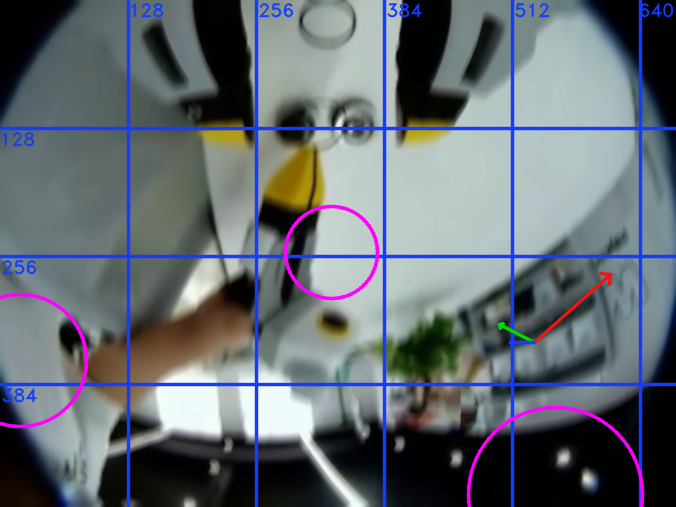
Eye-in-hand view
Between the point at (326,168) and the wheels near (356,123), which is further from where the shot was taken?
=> The point at (326,168)
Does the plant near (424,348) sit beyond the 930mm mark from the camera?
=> No
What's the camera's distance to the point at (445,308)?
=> Approximately 1047mm
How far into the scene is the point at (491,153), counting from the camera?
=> Approximately 233mm
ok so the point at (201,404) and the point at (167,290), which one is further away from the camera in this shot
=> The point at (201,404)
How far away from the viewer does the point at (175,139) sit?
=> Approximately 173mm
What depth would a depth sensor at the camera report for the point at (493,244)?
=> Approximately 480mm
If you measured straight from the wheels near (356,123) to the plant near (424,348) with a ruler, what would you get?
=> Approximately 737mm
